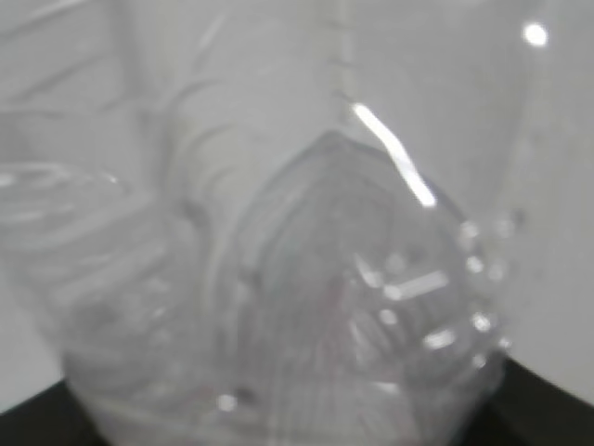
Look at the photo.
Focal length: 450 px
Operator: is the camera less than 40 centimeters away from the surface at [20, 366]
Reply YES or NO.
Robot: YES
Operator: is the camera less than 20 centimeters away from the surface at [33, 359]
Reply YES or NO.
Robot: NO
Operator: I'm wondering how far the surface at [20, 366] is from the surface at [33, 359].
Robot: 1.1 centimeters
